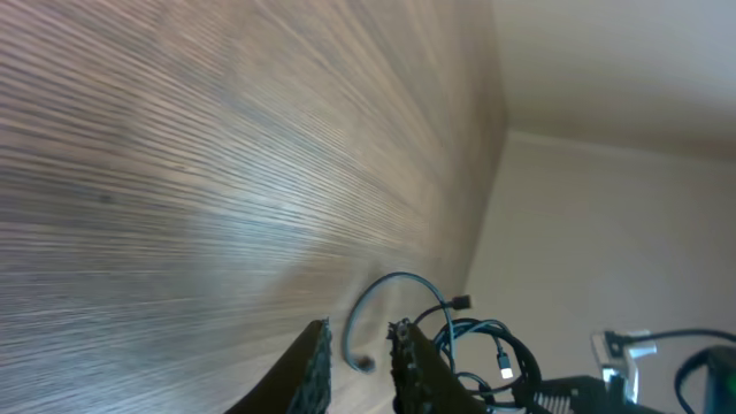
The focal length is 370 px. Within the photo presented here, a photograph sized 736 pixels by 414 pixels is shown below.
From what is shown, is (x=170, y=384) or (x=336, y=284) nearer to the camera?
(x=170, y=384)

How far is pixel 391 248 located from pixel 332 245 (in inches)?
5.35

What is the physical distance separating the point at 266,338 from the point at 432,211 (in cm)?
34.3

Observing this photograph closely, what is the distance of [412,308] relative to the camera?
1.849 feet

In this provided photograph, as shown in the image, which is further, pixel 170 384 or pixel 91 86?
pixel 170 384

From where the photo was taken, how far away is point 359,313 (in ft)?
1.27

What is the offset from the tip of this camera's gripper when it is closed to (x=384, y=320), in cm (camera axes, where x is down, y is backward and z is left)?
(10.5, -36.8, -2.1)

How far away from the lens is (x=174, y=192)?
0.17m

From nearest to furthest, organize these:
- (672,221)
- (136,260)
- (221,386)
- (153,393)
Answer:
(136,260) → (153,393) → (221,386) → (672,221)

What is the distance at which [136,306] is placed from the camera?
162mm

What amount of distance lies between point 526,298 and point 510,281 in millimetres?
55

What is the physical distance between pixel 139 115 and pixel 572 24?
0.63 metres

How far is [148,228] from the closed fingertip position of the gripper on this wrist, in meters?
0.12

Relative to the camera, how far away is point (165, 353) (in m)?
0.18

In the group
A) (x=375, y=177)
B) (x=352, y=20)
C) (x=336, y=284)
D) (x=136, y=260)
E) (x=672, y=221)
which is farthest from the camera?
(x=672, y=221)

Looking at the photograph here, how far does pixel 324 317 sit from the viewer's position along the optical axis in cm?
32.4

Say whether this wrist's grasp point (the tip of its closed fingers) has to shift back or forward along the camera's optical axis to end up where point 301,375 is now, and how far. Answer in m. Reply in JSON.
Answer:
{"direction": "back", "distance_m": 0.029}

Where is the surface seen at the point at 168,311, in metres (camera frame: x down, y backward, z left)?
(0.049, -0.178, 0.096)

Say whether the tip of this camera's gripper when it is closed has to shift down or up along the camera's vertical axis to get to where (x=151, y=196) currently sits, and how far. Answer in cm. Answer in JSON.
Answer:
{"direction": "up", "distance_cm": 3.9}

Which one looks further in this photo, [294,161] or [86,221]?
[294,161]

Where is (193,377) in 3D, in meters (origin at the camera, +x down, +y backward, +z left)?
(0.093, -0.203, 0.096)

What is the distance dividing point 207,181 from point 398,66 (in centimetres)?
21.9

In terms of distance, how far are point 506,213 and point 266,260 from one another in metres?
0.86

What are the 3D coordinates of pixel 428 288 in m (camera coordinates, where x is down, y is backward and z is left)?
(0.133, -0.621, -0.099)

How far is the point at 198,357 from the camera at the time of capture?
0.20m

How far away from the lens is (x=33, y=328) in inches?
5.11

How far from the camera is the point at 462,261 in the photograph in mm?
847
